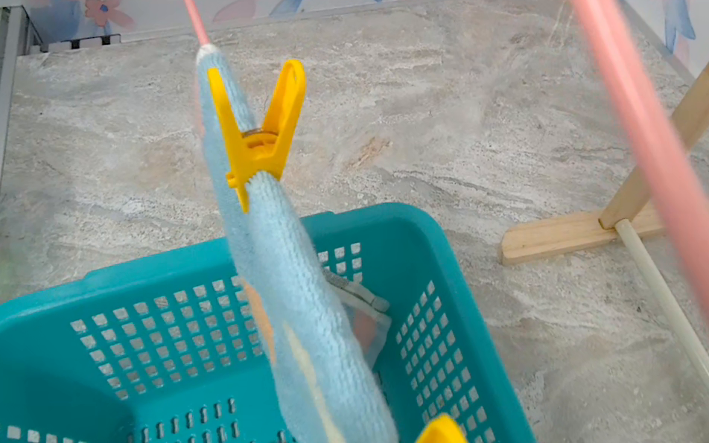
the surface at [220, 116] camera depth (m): 0.176
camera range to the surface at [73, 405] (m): 0.331
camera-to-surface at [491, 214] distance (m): 0.446
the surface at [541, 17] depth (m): 0.599
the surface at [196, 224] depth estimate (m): 0.441
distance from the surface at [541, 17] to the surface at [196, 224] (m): 0.469
